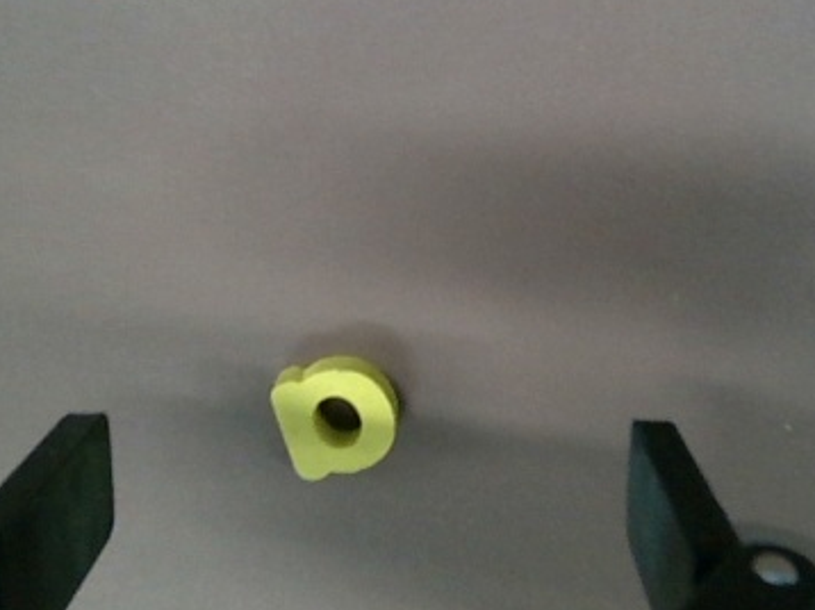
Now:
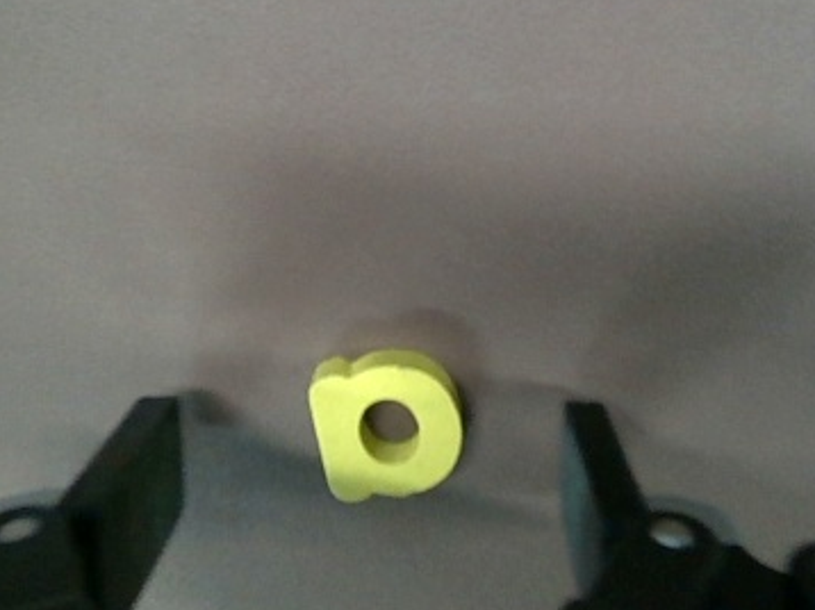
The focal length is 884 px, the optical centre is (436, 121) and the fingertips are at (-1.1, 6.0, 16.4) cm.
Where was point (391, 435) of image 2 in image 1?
[340, 424]
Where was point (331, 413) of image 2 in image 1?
[289, 410]
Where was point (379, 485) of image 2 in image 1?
[334, 465]
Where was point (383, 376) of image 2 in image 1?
[327, 379]
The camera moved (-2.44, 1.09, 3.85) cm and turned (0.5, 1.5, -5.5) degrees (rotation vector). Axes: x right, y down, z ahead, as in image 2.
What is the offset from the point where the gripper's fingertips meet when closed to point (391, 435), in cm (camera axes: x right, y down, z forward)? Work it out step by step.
Same point in image 1: (340, 424)
Lens distortion: small
Corrected for the turn = (340, 424) rotated by (-0.5, -1.5, 5.5) degrees = (287, 422)
Shift in x = 287 - 391 = -104 px
Pixels from centre = 287 - 436 = -149 px
Depth = (focal length · move right - pixels from centre · move ahead) / shift = (884 · (-2.44) - (-149) · 3.85) / (-104) = (-2156.96 - (-573.65)) / (-104) = -1583.31 / (-104) = 15.2 cm
Right of the camera = (x - centre x) · depth / focal length = (391 - 436) · 15.2 / 884 = -0.8 cm
Down from the camera = (y - centre y) · depth / focal length = (435 - 121) · 15.2 / 884 = 5.4 cm
From the fingertips = (right, down, depth) - fingertips = (-0.8, 5.4, 15.2) - (-1.1, 6.0, 16.4) = (0.3, -0.6, -1.2) cm
Is that point where the fingertips would close? yes
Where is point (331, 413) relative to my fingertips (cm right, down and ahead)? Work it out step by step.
Same point in image 1: (289, 410)
Lens distortion: small
Corrected for the turn = (289, 410) rotated by (-0.5, -1.5, 5.5) degrees = (237, 403)
Shift in x = 237 - 331 = -94 px
Pixels from centre = 237 - 436 = -199 px
Depth = (focal length · move right - pixels from centre · move ahead) / shift = (884 · (-2.44) - (-199) · 3.85) / (-94) = (-2156.96 - (-766.15)) / (-94) = -1390.81 / (-94) = 14.8 cm
Right of the camera = (x - centre x) · depth / focal length = (331 - 436) · 14.8 / 884 = -1.8 cm
Down from the camera = (y - centre y) · depth / focal length = (413 - 121) · 14.8 / 884 = 4.9 cm
From the fingertips = (right, down, depth) - fingertips = (-1.8, 4.9, 14.8) - (-1.1, 6.0, 16.4) = (-0.7, -1.1, -1.6) cm
Is that point where the fingertips would close? maybe
